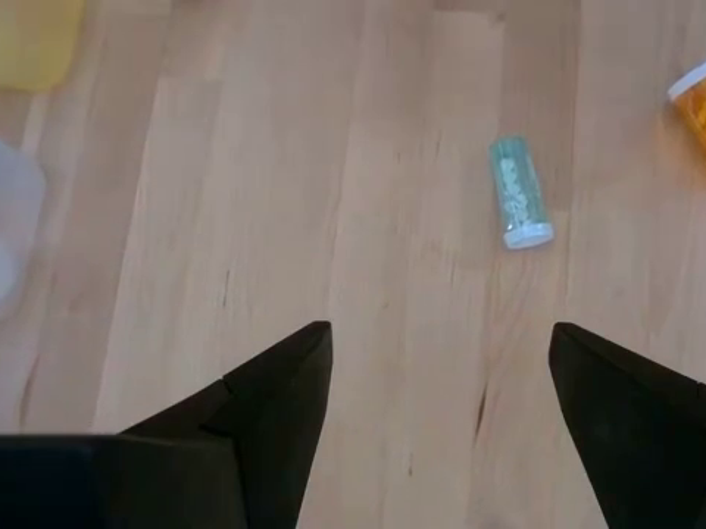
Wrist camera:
Q: With the camera held level facing north, which way from centre lies the teal bottle near 519,191, east or west?
A: east
Q: Could the gripper sweep through the whole right half of the photo and hit the teal bottle near 519,191?
A: yes
